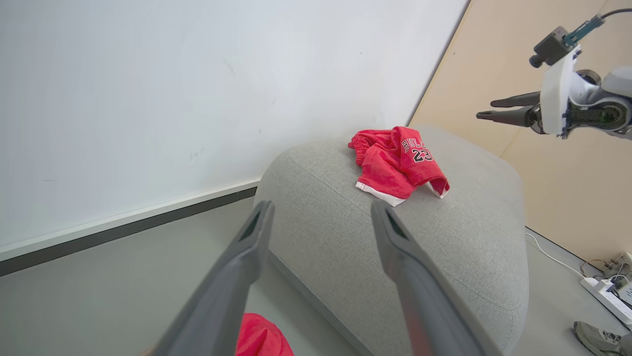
**Question:** How far into the scene is the spot at pixel (92,329), counting from the camera, in inches?
**Answer:** 16.5 inches.

**Question:** So how far away from us is the spot at pixel (528,184) in this picture, in inches?
**Answer:** 49.2 inches.

**Question:** What's the distance between the spot at pixel (460,256) and the spot at pixel (503,154), in inches?
**Answer:** 49.3 inches.

**Question:** How far off is the spot at pixel (366,213) from whoever took this picture, in inches?
**Answer:** 16.9 inches.

**Question:** How far off is the spot at pixel (359,261) from whoever took this picture, in inches?
**Answer:** 16.5 inches.

